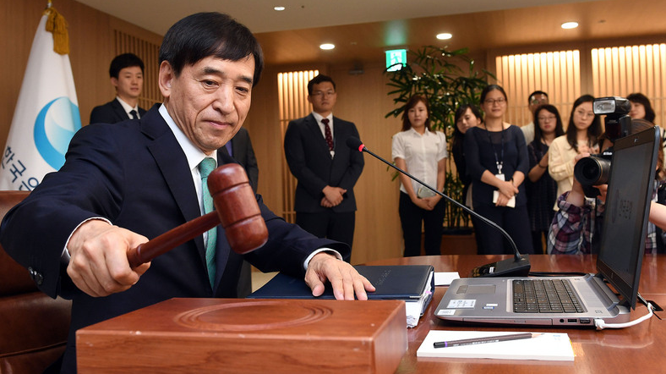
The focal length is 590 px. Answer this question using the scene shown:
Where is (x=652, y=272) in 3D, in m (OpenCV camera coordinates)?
(0.91, 0.24, 1.68)

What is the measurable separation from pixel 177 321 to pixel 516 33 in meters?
6.39

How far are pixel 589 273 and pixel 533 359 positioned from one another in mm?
764

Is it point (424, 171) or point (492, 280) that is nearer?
point (492, 280)

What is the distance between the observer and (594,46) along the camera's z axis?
22.5ft

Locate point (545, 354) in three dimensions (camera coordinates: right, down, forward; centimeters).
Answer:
(31, 25, 86)

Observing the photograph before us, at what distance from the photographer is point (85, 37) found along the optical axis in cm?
493

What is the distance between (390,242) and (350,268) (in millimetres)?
6583

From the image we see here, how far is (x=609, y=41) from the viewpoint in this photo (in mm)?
6826

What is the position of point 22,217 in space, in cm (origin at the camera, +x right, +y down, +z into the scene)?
(-47, 5, 89)

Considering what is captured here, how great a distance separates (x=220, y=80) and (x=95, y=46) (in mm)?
4325

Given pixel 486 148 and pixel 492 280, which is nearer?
pixel 492 280

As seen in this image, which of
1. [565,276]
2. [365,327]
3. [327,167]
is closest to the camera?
[365,327]

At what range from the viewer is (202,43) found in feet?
4.00

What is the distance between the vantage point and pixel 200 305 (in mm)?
808

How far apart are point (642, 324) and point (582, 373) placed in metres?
0.34

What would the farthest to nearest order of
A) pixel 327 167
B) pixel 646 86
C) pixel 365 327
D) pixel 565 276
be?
pixel 646 86 → pixel 327 167 → pixel 565 276 → pixel 365 327

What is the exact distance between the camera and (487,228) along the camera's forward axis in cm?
384

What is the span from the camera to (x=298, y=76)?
7682 millimetres

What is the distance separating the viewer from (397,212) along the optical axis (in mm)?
7592

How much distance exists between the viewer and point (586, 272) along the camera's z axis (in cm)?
168

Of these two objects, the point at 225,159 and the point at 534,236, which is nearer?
the point at 225,159

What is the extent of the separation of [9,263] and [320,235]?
316cm
